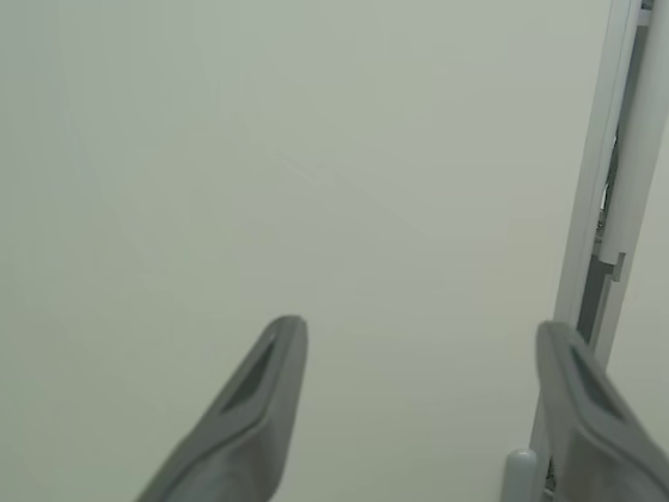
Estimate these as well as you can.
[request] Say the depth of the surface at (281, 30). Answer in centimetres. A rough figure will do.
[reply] 62 cm
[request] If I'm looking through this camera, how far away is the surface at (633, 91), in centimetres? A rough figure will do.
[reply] 58 cm
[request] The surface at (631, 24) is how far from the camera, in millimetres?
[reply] 562 mm
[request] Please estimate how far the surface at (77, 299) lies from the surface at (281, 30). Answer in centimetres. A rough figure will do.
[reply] 38 cm
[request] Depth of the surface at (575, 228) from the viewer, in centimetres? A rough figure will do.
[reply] 61 cm
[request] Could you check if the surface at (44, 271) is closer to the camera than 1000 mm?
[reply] yes
